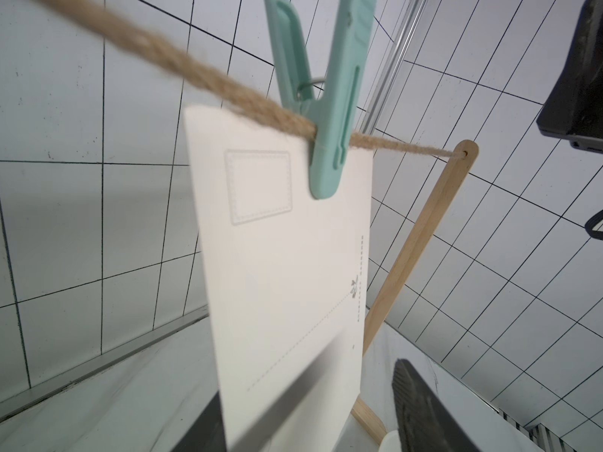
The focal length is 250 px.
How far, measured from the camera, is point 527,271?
1.727ft

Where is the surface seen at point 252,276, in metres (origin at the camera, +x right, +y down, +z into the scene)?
(-0.012, 0.012, 0.067)

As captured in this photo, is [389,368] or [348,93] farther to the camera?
[389,368]

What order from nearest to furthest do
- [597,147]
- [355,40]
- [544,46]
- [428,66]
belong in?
[355,40], [597,147], [544,46], [428,66]

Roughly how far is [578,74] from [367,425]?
51.2cm

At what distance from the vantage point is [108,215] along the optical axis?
33.6cm

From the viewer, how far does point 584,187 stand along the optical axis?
45.3cm

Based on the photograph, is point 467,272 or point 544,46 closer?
point 544,46

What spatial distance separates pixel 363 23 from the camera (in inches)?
2.62

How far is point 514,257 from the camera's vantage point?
53.6 cm

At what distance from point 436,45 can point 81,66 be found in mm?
656

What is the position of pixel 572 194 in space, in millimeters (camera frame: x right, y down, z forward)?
(532, -59, 464)

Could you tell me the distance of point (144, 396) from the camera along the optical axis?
14.92 inches

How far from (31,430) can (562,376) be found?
920mm

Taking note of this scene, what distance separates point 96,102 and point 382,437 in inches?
23.49

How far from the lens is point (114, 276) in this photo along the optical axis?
38.4 centimetres

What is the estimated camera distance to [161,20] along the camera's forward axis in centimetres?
27.4

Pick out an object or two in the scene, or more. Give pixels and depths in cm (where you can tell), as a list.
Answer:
- strings (219,81)
- green peg (332,117): 7.1 cm
